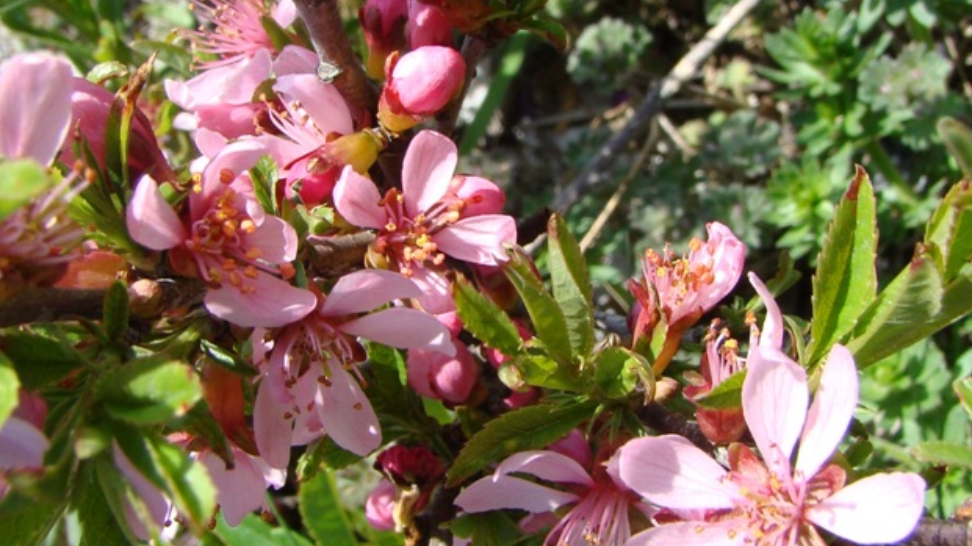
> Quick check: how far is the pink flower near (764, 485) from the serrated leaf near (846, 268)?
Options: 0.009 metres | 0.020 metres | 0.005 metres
0.020 metres
